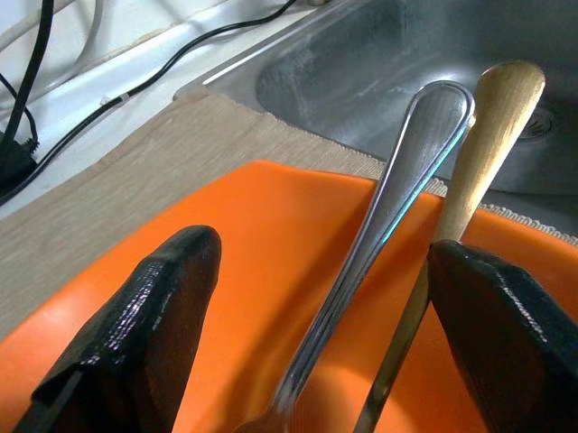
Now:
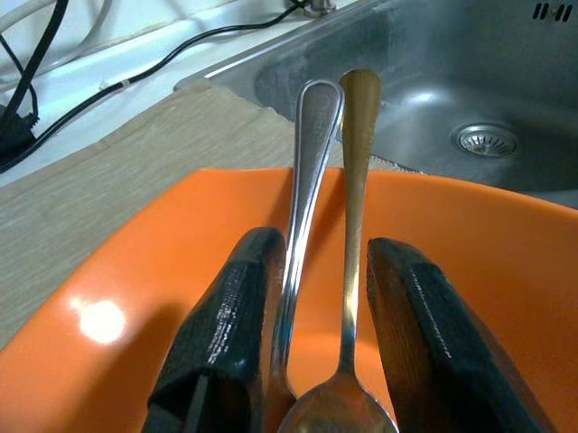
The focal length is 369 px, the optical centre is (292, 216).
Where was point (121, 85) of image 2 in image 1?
[120, 99]
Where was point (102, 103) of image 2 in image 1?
[104, 119]
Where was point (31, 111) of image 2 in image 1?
[30, 136]
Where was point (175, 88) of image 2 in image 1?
[174, 98]
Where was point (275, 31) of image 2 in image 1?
[278, 24]
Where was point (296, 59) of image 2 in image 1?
[300, 54]
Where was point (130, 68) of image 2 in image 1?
[128, 81]
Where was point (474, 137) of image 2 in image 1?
hidden
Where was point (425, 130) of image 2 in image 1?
hidden
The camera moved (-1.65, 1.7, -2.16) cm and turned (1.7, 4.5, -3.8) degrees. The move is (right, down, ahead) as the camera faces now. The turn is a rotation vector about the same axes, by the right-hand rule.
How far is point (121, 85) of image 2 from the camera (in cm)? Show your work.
Same point in image 1: (120, 99)
Lens distortion: small
Without the rotation = (120, 99) rotated by (-1.7, -4.5, 3.8) degrees = (93, 94)
Shift in x = 93 − 121 = -28 px
Pixels from centre = 93 − 292 = -199 px
Depth = (focal length × move right − pixels from centre × move ahead) ÷ shift = (369 × (-1.65) − (-199) × (-2.16)) ÷ (-28) = (-608.85 − 429.84) ÷ (-28) = -1038.69 ÷ (-28) = 37.1 cm
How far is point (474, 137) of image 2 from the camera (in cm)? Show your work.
Same point in image 1: hidden, so can't triangulate
Estimated depth ≈ 57.8 cm
